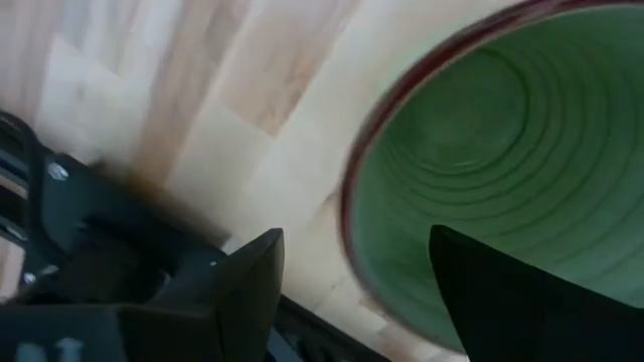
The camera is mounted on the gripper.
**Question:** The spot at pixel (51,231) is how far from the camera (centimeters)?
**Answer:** About 20.0 centimeters from the camera.

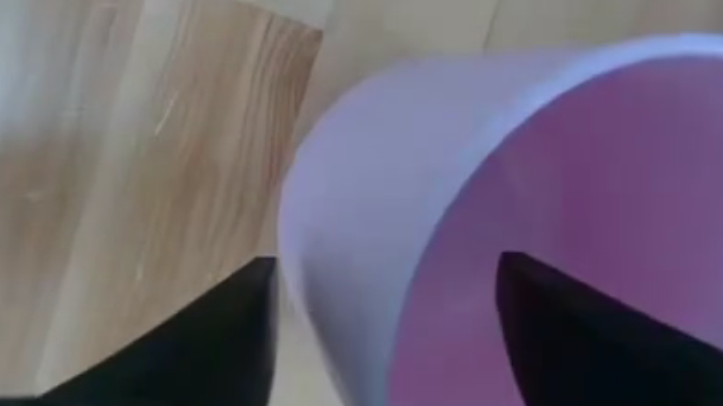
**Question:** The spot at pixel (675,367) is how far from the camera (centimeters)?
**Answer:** About 6.6 centimeters from the camera.

